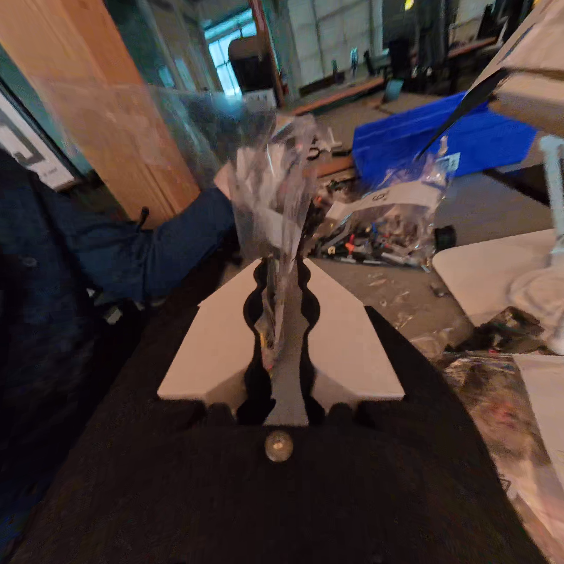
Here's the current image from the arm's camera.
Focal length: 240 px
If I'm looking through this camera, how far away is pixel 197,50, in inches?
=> ~168.7 in
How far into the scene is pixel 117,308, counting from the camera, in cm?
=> ~69.9 cm
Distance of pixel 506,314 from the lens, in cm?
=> ~21.1 cm
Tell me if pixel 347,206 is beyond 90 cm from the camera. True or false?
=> false
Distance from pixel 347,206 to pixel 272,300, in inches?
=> ~13.2 in
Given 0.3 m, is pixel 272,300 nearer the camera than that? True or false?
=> true
